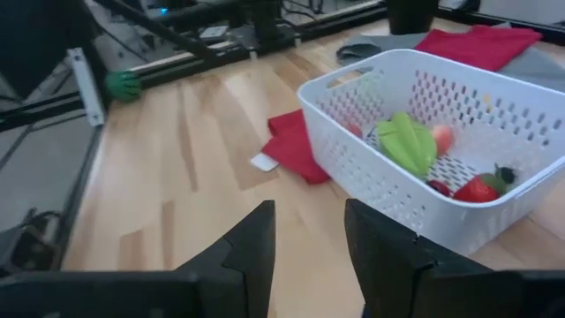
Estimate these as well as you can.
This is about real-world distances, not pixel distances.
d(the spot at pixel (x=273, y=214), the spot at pixel (x=454, y=125)) = 0.277 m.
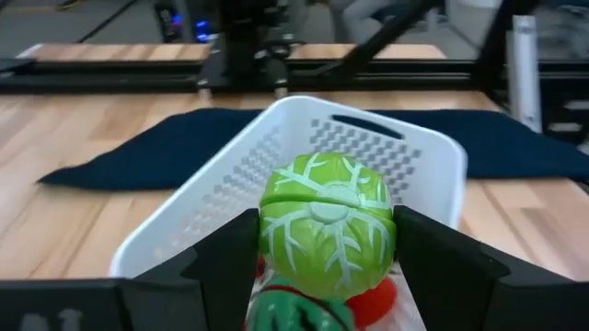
d(the spot at pixel (x=294, y=130), the spot at pixel (x=457, y=305)) = 0.214 m.
